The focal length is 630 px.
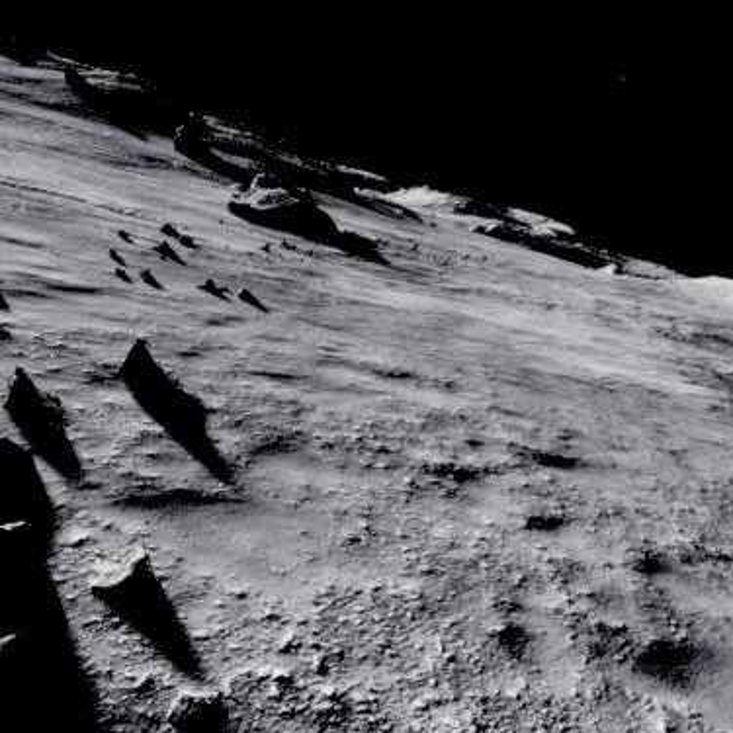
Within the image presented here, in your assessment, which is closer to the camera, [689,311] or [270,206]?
[270,206]

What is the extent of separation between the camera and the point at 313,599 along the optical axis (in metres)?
4.33

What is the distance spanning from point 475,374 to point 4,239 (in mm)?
9572

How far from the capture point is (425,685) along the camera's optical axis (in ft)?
12.6

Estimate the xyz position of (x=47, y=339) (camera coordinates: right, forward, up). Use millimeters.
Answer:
(-3957, 7627, 326)

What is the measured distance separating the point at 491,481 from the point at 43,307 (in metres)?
6.57

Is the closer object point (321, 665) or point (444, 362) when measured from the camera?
point (321, 665)

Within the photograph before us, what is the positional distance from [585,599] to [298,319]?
28.1 ft

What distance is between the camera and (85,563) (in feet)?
13.0

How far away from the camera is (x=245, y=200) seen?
3618cm

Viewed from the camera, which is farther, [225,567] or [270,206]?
[270,206]

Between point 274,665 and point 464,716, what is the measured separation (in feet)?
3.85

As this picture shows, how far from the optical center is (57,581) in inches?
147

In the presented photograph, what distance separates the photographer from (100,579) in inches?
149

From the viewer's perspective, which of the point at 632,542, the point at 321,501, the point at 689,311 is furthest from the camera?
the point at 689,311

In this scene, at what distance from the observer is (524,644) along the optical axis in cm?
457

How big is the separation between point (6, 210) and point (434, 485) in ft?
43.7

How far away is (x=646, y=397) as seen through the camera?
1543 cm

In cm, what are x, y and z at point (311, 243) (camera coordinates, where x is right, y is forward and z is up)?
(-274, 3097, 600)

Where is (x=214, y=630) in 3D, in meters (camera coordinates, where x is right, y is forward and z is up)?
(-0.94, 3.73, -1.62)

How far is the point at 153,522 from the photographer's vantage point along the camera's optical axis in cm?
463

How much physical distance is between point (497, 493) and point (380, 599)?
2944 mm

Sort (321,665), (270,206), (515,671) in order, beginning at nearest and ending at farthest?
(321,665) < (515,671) < (270,206)
